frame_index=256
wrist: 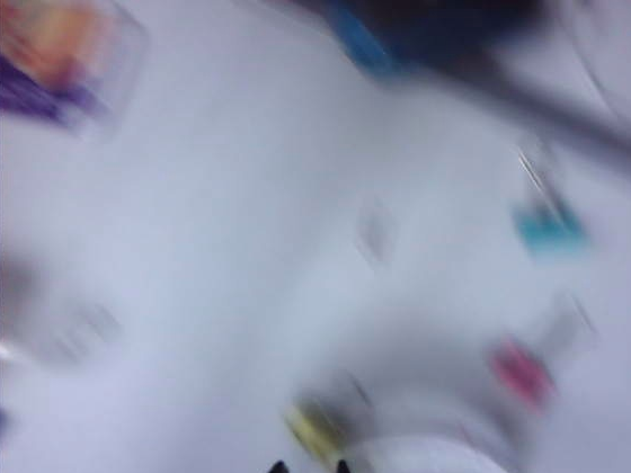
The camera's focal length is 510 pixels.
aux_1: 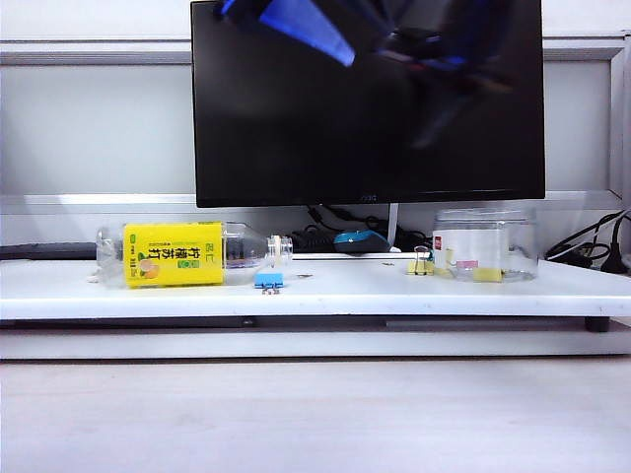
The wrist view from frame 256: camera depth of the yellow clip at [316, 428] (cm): 23.1
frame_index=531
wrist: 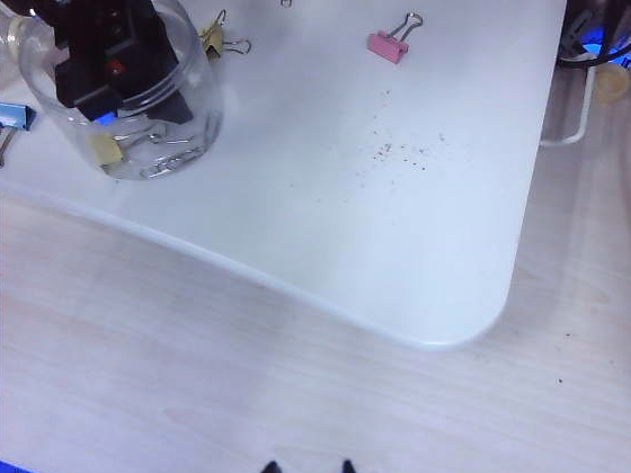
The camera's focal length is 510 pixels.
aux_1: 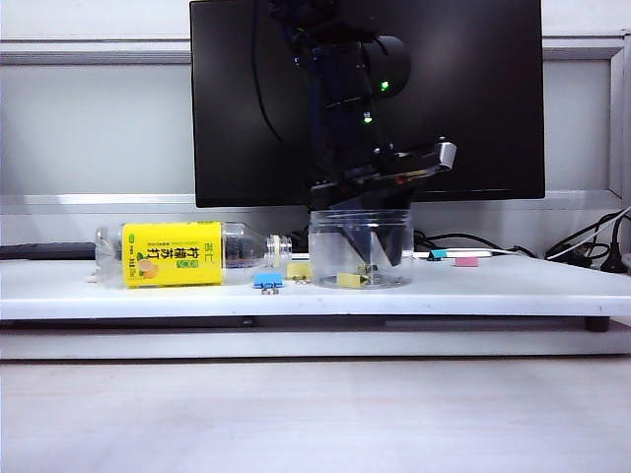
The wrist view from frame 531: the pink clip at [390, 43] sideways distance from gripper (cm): right by 2.2
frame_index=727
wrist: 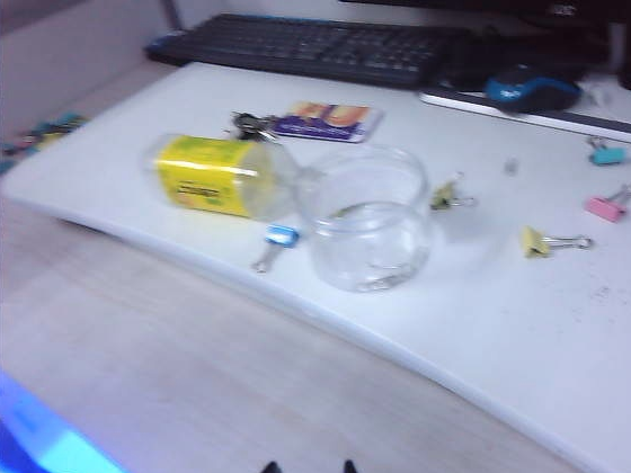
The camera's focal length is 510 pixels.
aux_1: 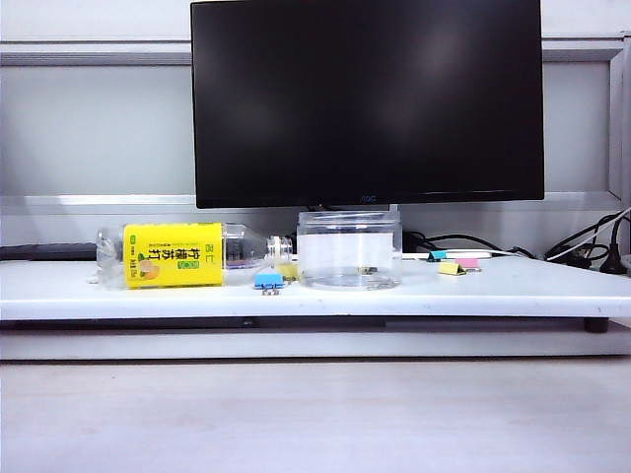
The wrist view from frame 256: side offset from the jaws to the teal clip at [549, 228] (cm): right by 9.3
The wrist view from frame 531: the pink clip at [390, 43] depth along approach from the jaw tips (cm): 33.8
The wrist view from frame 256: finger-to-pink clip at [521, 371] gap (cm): 15.3
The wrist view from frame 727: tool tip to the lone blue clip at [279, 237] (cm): 34.7
